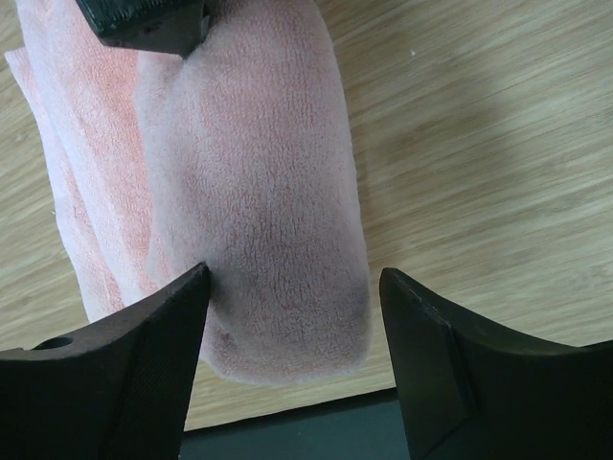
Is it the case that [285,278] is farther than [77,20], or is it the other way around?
[77,20]

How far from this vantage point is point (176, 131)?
13.8cm

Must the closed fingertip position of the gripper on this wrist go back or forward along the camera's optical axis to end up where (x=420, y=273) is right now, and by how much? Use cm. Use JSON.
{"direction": "forward", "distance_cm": 2.7}

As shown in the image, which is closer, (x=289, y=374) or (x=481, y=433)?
(x=481, y=433)

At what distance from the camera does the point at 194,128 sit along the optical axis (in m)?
0.13

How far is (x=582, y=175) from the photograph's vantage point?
152 millimetres

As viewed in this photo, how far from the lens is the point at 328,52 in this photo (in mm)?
131

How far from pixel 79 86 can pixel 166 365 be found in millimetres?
157

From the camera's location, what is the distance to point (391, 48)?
0.16 meters

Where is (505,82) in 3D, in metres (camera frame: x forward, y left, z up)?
(0.153, -0.081, 0.061)

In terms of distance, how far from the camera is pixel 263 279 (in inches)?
5.45

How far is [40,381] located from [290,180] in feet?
0.31

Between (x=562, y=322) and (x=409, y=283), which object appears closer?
(x=409, y=283)

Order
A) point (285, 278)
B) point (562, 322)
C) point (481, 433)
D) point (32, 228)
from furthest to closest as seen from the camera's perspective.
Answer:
point (32, 228)
point (562, 322)
point (285, 278)
point (481, 433)

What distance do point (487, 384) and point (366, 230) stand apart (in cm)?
11.5

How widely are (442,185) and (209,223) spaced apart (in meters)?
0.10

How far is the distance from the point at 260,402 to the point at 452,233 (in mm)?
141

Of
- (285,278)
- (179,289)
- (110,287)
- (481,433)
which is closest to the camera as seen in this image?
(481,433)

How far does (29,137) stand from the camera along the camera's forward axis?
22.1 cm

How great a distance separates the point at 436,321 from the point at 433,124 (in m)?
0.10

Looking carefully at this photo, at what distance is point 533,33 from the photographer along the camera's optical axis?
0.485 ft

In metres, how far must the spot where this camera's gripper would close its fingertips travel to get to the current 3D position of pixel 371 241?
0.05

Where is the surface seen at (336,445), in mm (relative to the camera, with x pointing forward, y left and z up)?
(204, -16, -116)

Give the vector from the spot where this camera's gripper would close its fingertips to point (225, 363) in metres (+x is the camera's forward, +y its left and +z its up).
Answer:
(0.000, 0.029, -0.034)

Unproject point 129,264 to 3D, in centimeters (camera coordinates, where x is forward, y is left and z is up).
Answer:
(19.8, 9.4, -1.7)

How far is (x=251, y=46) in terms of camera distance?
12.6cm

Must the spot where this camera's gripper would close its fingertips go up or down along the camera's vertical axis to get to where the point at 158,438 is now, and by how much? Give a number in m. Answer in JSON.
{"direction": "down", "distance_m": 0.034}
